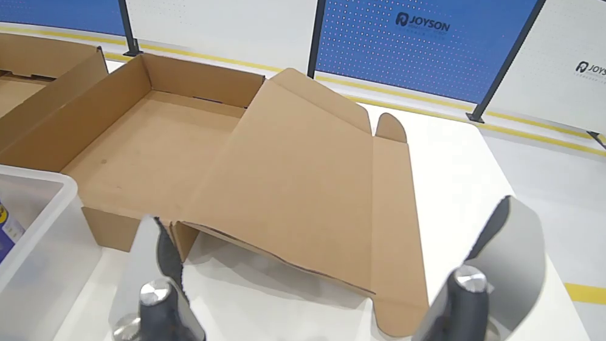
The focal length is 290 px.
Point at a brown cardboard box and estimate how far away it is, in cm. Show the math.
Location: (293, 179)
Edges: (55, 112), (417, 226)
Size in the image = √((417 - 55)² + (226 - 112)²) = 380 px
Real size ≈ 48.0 cm
Depth = focal length · real size / size in the image = 290 · 48.0 / 380 = 36.6 cm
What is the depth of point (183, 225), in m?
0.272
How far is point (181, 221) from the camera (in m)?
0.254
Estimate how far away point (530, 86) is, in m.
2.206
